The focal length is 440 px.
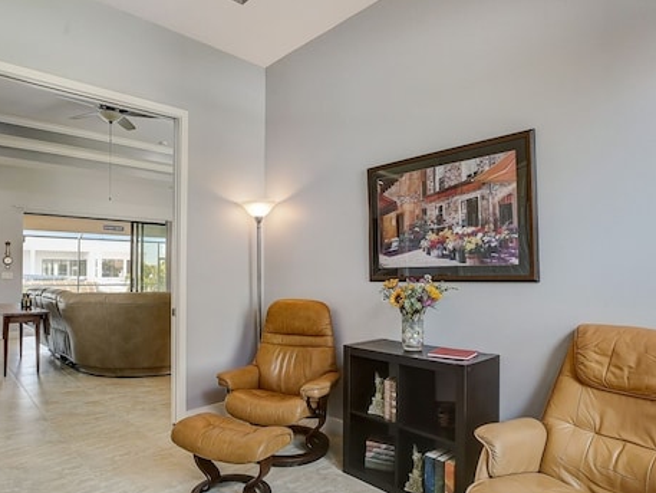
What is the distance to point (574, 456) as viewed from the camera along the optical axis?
1914 mm

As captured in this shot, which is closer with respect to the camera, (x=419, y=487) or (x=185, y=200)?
(x=419, y=487)

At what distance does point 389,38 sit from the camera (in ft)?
10.5

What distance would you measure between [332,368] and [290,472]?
76 cm

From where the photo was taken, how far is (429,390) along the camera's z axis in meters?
2.69

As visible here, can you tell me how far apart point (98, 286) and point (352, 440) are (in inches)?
357

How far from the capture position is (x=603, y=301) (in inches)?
86.3

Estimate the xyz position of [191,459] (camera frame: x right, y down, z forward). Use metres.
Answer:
(-0.89, 1.39, 2.72)

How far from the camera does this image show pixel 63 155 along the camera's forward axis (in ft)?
23.3

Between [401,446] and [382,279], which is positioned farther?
[382,279]

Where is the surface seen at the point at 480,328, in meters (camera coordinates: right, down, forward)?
(0.88, 0.48, 2.61)

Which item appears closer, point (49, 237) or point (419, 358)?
point (419, 358)

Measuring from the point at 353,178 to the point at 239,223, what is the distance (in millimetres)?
1154

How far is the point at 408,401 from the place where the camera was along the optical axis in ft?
8.46

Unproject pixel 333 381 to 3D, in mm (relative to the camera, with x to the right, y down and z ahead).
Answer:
(32, 886, 2832)

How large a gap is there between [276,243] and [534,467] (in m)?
2.59

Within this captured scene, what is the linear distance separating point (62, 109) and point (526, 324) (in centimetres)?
559

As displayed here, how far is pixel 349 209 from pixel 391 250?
1.75 feet

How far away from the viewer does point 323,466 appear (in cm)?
278

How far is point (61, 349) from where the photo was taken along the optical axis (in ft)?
17.8

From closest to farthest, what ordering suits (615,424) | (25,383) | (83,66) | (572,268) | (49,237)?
(615,424) → (572,268) → (83,66) → (25,383) → (49,237)

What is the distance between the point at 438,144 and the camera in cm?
288

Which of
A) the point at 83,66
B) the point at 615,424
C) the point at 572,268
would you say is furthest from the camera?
the point at 83,66
